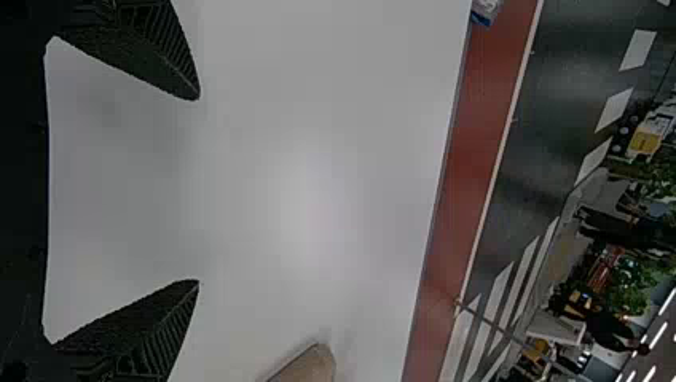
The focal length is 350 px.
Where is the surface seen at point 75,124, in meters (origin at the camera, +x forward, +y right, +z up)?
(0.173, -0.133, 0.033)

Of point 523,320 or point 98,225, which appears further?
point 523,320

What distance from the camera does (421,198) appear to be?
17.43 inches

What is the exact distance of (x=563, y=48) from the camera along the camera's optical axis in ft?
9.879

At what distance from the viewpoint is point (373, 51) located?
11.66 inches

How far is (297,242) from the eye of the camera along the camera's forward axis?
1.040 ft

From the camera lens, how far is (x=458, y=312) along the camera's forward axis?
3.540 metres

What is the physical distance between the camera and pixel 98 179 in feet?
0.618

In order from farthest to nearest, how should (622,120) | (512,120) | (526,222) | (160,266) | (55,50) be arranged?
(622,120), (526,222), (512,120), (160,266), (55,50)

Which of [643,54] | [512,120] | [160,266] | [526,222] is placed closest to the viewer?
[160,266]

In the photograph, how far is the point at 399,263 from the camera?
466mm

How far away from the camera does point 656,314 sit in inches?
301.68

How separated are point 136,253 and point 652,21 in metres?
7.455

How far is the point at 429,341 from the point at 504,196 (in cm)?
155.4

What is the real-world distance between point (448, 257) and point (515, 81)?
4.756 ft

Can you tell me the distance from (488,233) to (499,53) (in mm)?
1778

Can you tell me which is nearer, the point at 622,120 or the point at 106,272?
the point at 106,272

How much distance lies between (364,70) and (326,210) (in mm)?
131

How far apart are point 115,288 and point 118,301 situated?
0.010m

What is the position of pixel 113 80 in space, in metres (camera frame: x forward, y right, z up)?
(0.177, -0.116, 0.057)

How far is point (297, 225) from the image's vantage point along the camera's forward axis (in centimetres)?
30.9

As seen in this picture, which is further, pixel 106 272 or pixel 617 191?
pixel 617 191

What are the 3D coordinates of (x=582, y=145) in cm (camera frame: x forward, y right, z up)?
(497.4, 355.3, 64.2)
